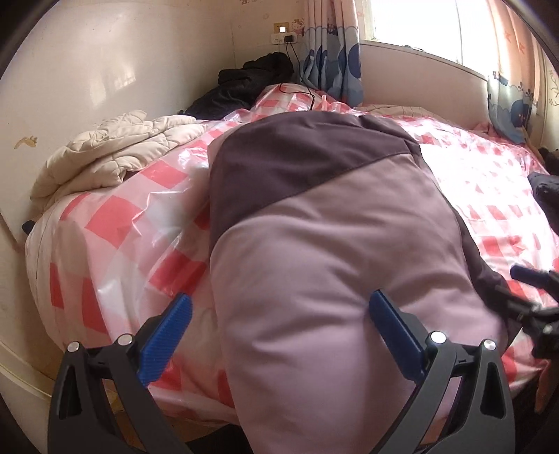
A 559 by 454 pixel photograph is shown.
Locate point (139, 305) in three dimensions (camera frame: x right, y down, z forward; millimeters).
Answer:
(-142, 69, 177)

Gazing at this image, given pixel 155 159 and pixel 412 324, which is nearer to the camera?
pixel 412 324

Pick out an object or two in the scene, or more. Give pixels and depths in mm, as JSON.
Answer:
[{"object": "large padded garment", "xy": [332, 244], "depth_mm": 124}, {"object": "bed", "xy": [115, 227], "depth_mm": 185}, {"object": "cream quilt", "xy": [115, 154], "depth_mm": 238}]

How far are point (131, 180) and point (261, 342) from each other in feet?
0.881

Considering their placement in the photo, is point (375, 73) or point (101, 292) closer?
point (101, 292)

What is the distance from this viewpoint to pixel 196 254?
0.244 m

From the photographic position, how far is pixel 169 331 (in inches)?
3.23

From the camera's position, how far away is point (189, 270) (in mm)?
229

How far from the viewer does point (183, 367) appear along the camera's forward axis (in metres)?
0.173

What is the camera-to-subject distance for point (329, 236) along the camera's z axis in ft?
0.416

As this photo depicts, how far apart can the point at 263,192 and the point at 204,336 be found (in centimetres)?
14.7

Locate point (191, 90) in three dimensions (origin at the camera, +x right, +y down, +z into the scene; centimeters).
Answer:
(-34.6, -57.2, 64.9)

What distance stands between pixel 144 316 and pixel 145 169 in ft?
0.681

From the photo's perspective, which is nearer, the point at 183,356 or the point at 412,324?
the point at 412,324

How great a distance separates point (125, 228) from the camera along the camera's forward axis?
0.628ft

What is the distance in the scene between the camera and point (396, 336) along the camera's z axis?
0.078 m

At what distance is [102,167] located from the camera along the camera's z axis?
0.215 m

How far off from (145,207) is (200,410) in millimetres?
236
